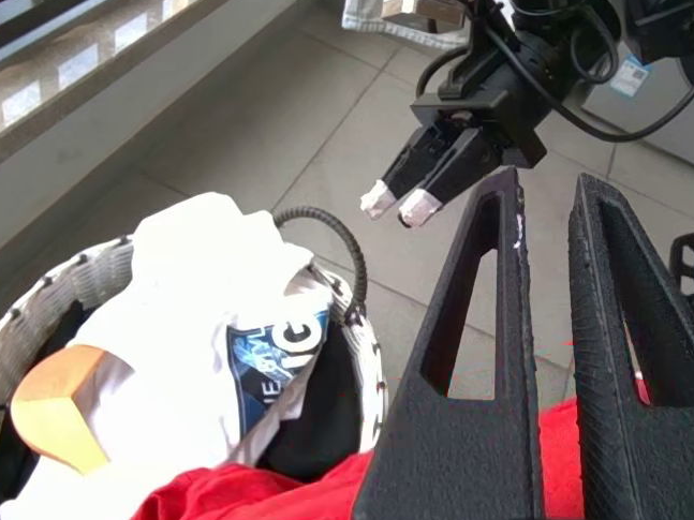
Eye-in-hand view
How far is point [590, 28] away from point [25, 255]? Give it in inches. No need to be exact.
36 in.
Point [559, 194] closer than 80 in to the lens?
Yes.
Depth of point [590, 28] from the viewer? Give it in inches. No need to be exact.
17 in.
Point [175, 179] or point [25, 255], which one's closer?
Point [25, 255].
